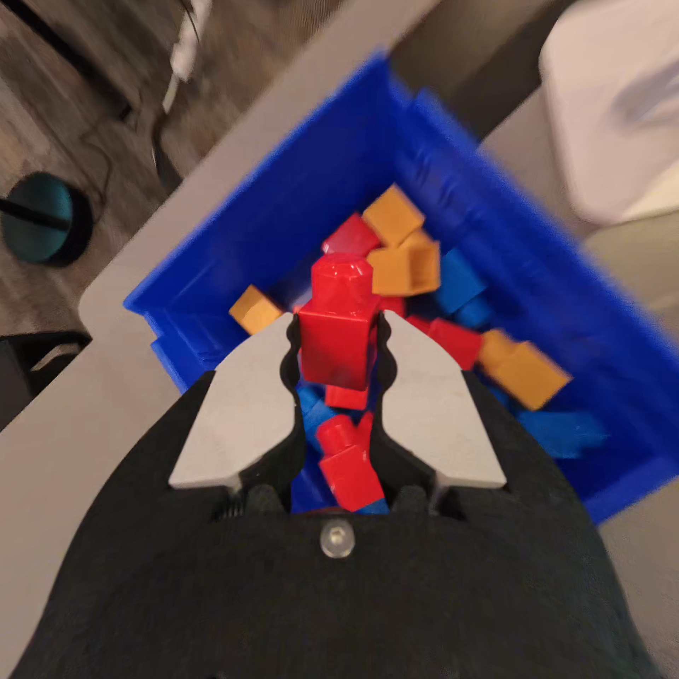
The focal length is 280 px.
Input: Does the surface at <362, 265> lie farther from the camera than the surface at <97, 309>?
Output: no
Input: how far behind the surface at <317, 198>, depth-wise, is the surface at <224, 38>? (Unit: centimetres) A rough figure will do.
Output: 89
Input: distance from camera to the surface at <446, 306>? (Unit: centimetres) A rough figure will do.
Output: 21
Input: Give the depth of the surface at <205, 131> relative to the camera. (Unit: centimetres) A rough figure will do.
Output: 111
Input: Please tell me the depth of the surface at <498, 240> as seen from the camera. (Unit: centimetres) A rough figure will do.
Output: 17
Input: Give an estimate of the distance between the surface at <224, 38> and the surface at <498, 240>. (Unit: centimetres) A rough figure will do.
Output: 155
